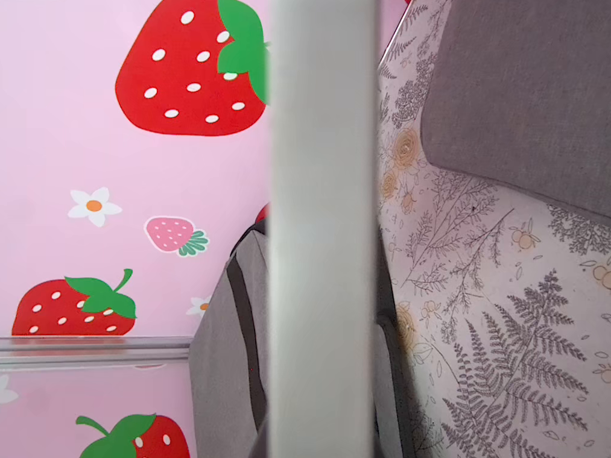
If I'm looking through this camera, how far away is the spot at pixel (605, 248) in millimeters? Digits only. 209
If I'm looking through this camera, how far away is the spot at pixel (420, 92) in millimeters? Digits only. 379
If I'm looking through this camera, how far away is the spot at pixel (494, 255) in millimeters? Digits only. 273
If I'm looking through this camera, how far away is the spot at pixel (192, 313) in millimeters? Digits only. 709
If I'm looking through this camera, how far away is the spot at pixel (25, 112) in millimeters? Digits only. 415
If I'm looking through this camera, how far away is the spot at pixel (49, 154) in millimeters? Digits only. 454
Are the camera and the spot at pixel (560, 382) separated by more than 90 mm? yes
